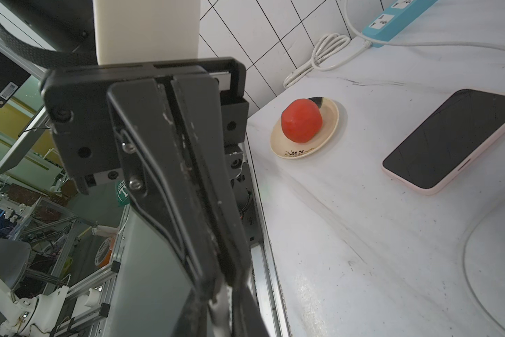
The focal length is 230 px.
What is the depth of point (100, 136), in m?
0.104
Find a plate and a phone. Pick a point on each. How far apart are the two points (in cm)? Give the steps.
Plate: pixel (285, 149), depth ≈ 50.8 cm
Phone: pixel (475, 115), depth ≈ 31.0 cm
Difference in the image plane ≈ 20.0 cm
Depth difference = 50.8 - 31.0 = 19.8 cm
Distance = √(difference in the image plane² + depth difference²) = √(20.0² + 19.8²) = 28.1 cm
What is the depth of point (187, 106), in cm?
9.1
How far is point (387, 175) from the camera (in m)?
0.347
